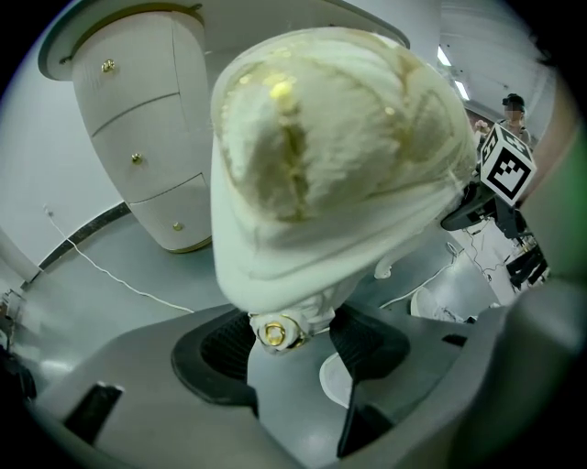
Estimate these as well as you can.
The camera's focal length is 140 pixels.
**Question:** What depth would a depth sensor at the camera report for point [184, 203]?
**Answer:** 34.3cm

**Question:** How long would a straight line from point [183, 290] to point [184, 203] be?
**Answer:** 28.0cm

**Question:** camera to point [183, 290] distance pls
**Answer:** 36.8cm

